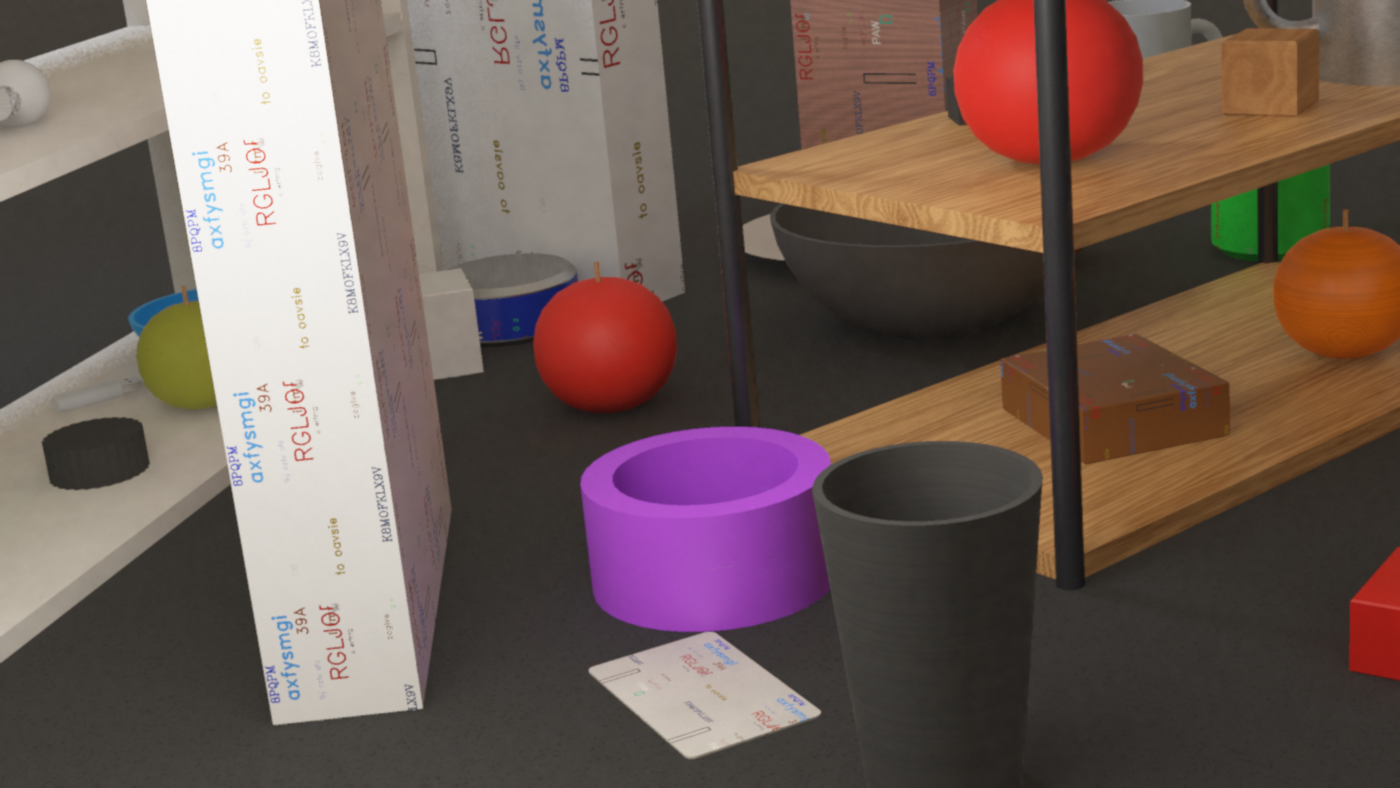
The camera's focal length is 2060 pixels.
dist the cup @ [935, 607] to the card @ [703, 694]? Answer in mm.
159

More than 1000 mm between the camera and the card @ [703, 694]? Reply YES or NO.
NO

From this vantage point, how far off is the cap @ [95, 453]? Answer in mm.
991

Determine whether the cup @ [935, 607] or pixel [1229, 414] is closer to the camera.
cup @ [935, 607]

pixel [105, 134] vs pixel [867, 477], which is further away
pixel [105, 134]

